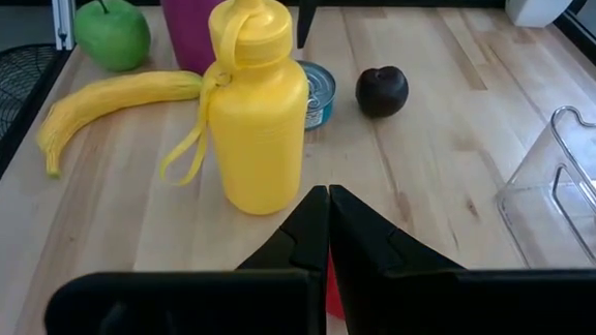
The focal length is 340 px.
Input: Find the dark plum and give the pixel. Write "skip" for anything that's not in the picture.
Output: [381, 91]
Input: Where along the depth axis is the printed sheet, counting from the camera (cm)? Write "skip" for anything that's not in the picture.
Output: skip
